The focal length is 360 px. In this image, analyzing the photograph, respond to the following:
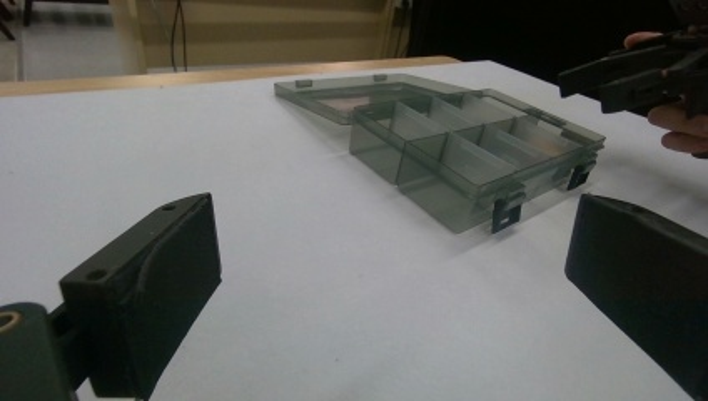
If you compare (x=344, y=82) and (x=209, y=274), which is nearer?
(x=209, y=274)

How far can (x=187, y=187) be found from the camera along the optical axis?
247 mm

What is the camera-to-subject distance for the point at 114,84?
1.351 feet

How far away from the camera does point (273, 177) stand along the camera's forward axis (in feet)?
0.890

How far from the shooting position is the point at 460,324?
18.6 cm

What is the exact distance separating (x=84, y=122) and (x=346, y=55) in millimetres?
1709

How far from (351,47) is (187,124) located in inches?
66.41

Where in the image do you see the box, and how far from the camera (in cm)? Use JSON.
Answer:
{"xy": [466, 154], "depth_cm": 27.5}

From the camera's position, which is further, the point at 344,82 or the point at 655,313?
the point at 344,82

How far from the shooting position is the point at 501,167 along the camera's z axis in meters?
0.255

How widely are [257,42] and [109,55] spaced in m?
1.443

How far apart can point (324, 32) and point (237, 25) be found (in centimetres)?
41.8

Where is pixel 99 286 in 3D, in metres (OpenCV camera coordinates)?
(-0.038, 0.013, 0.053)

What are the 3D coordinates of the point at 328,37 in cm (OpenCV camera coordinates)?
(-12.3, -78.5, 174.0)

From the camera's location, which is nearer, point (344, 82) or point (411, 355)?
point (411, 355)

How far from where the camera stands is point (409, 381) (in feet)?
0.516

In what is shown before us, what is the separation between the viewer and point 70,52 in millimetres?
2331

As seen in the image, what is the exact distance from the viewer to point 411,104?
338 millimetres
